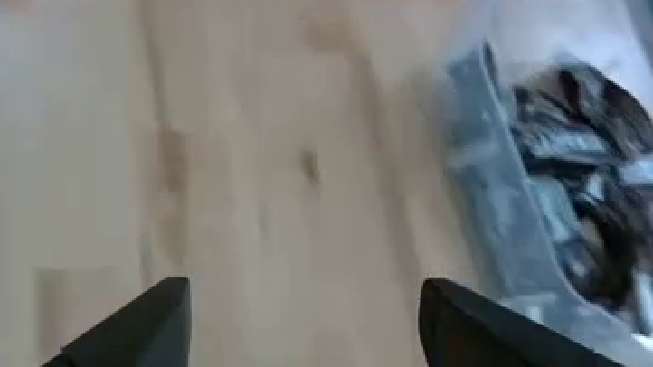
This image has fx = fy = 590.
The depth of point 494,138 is 30cm.
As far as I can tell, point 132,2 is 29cm from the camera.
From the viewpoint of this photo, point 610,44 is 41cm away.
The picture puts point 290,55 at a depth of 31cm.
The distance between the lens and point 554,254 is 29cm.
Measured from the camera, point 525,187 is 29cm away.
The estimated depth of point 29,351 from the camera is 21cm.
